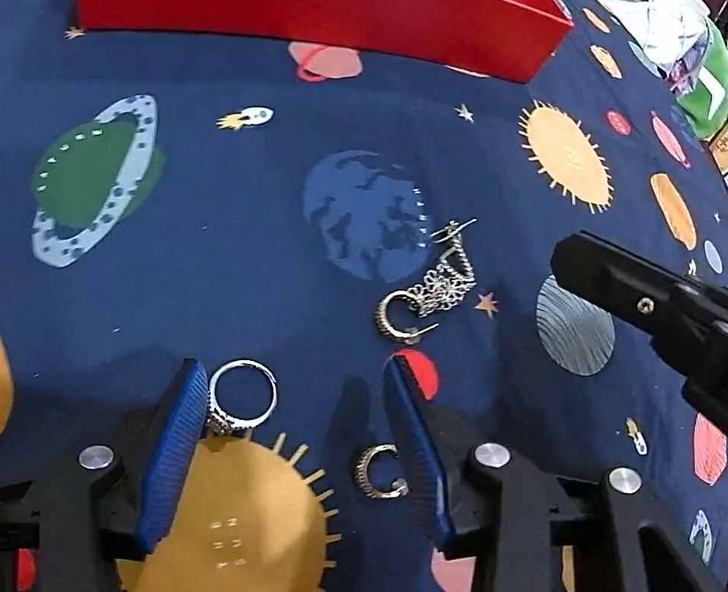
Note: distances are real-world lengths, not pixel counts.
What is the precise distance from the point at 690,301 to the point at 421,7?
0.164 metres

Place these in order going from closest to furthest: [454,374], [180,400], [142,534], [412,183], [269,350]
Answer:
1. [142,534]
2. [180,400]
3. [269,350]
4. [454,374]
5. [412,183]

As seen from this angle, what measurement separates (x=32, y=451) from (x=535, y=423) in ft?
0.549

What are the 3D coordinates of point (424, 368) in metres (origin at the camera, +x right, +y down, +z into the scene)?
(0.020, 0.025, 0.155)

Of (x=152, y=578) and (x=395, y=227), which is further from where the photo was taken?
(x=395, y=227)

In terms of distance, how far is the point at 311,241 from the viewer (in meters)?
0.156

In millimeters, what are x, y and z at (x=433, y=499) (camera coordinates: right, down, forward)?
(13, 37, 78)

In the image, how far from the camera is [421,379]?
0.502 ft

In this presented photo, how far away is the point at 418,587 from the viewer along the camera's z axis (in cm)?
12.7

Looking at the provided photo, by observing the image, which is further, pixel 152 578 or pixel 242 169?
pixel 242 169

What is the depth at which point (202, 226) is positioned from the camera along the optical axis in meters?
0.143

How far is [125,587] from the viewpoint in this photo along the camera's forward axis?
0.319 ft

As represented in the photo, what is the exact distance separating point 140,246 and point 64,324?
0.035 meters

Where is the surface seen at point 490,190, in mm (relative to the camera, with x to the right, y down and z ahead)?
(57, -45, 196)

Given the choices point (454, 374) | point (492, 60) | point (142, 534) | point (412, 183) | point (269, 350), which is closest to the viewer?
point (142, 534)

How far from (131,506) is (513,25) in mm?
241

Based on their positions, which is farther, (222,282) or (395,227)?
(395,227)

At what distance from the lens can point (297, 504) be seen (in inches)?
4.91

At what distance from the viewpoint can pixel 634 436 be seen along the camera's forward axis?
0.180m

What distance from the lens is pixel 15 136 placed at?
0.414ft

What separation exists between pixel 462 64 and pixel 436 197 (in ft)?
0.301

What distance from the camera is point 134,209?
0.445 feet
